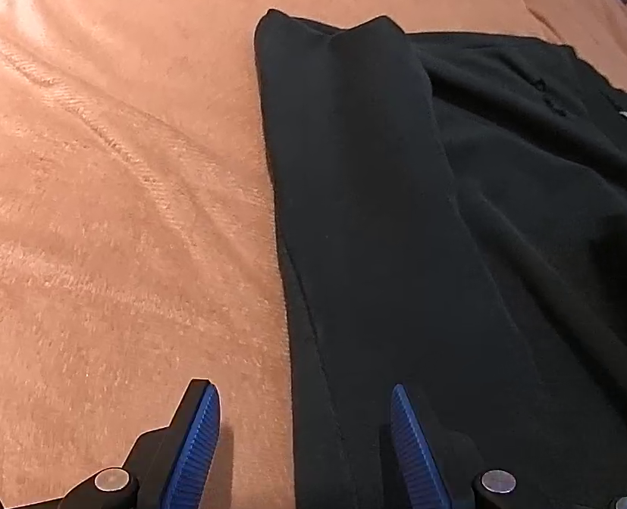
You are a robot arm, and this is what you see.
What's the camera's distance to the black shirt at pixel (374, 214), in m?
Around 0.172 m.
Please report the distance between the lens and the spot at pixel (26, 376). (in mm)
Approximately 122 mm.
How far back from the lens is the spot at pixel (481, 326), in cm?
Estimated at 15.8 cm.
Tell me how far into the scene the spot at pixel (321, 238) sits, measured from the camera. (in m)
Roughly 0.170 m.
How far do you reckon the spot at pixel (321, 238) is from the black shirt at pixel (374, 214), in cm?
I get 2.2 cm.
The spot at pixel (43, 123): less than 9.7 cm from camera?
Nope
